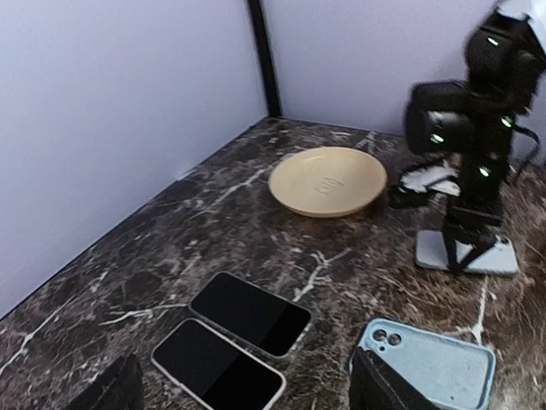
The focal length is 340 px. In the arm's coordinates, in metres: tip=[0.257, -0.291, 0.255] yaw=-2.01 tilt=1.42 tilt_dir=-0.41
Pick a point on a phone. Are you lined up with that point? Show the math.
Phone: at (226, 379)
Where the gripper would land if lowered vertically: below the picture
Offset right in the picture ≈ -0.063 m
Offset up in the picture ≈ 0.114 m
Picture right, in the arm's axes = (cos(yaw), sin(yaw)) = (cos(-2.01), sin(-2.01)) = (-0.425, -0.905)
Picture up, in the arm's axes = (-sin(yaw), cos(yaw)) = (0.905, -0.425)
Move = offset right · picture right + offset up · picture up = -0.063 · (-0.425, -0.905) + 0.114 · (0.905, -0.425) = (0.130, 0.009) m
Goal = tip + move = (0.257, -0.291) + (0.130, 0.009) = (0.387, -0.282) m
Length of the move = √(0.130² + 0.009²) = 0.130 m
Lined up (within 0.02 m)? 0.130 ≥ 0.02, so no
